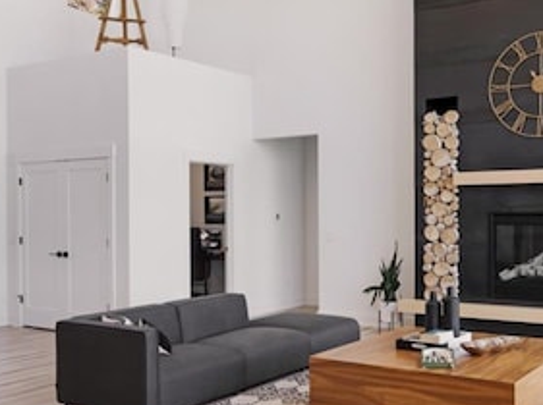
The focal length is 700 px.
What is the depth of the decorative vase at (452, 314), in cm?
469.1
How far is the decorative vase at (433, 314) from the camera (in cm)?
470.3
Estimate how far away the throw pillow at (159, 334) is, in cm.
460.2
